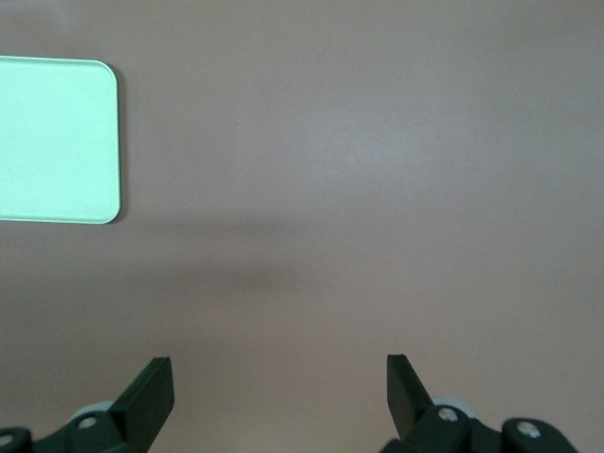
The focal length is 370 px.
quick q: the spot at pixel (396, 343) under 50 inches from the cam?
yes
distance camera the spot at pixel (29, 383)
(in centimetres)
about 67.0 centimetres
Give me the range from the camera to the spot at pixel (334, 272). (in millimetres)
about 640 millimetres
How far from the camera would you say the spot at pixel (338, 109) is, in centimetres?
about 60.2 centimetres
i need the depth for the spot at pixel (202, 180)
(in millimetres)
about 618 millimetres
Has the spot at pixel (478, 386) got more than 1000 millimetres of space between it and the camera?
no
